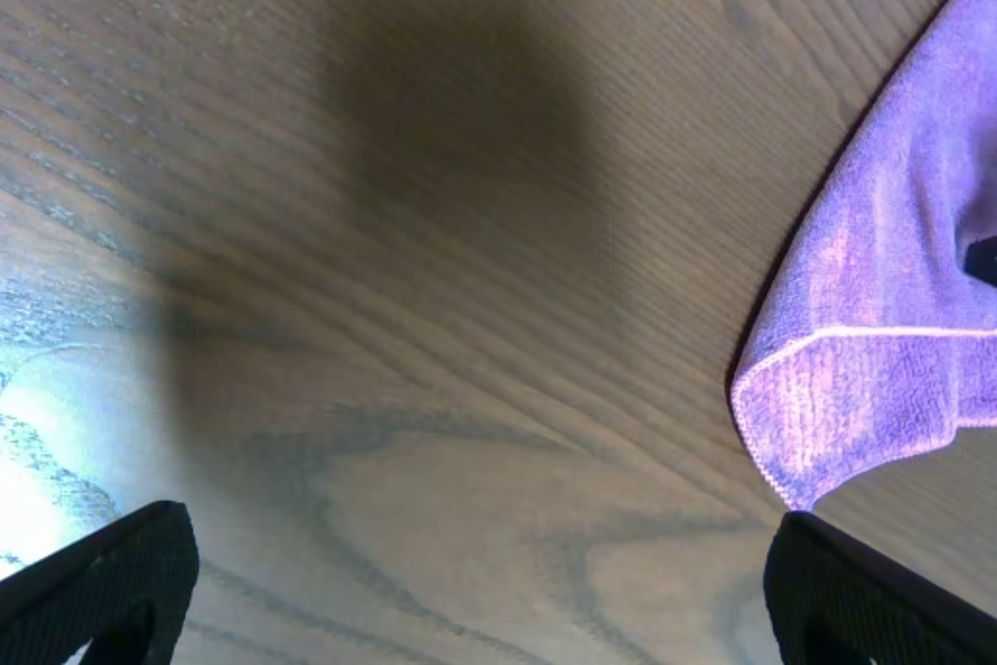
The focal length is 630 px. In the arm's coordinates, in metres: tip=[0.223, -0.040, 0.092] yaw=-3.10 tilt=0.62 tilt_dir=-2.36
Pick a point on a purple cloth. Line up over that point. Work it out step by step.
Purple cloth: pixel (893, 354)
Spot straight below the gripper: (312, 411)
Gap right in the picture ≈ 0.277 m
Gap up in the picture ≈ 0.004 m
Picture right, in the arm's axes = (cos(yaw), sin(yaw)) = (cos(-3.10), sin(-3.10)) = (-0.999, -0.042)
Picture up, in the arm's axes = (-sin(yaw), cos(yaw)) = (0.042, -0.999)
Move = gap right × picture right + gap up × picture up = 0.277 × (-0.999, -0.042) + 0.004 × (0.042, -0.999) = (-0.277, -0.016) m
Goal = tip + move = (0.223, -0.040) + (-0.277, -0.016) = (-0.054, -0.056) m
Distance to move = √((-0.277)² + (-0.016)²) = 0.277 m
Already lined up (within 0.02 m)? 0.277 ≥ 0.02, so no
